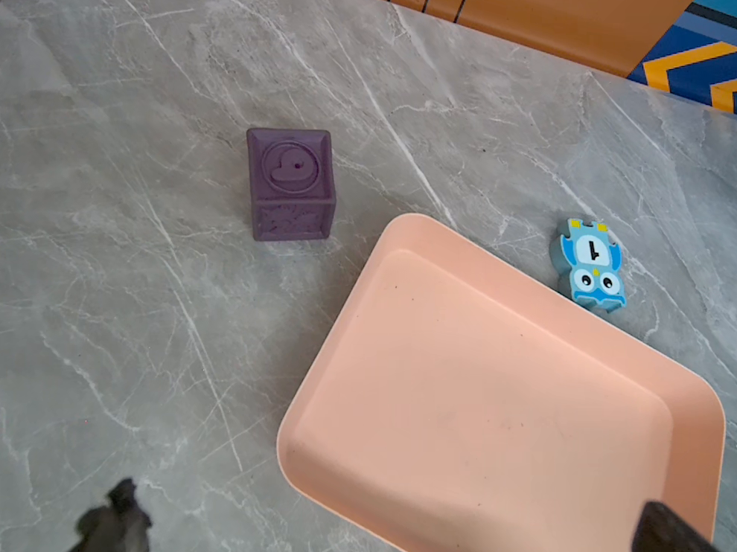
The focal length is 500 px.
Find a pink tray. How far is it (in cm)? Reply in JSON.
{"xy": [487, 427], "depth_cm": 34.5}
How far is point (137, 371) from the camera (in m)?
0.309
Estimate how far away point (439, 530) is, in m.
0.314
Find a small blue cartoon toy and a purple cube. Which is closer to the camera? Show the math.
Small blue cartoon toy: pixel (586, 257), depth: about 39.9 cm
Purple cube: pixel (289, 154), depth: about 33.3 cm
Depths: 33.3 < 39.9
Answer: purple cube
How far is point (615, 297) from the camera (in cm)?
39.0
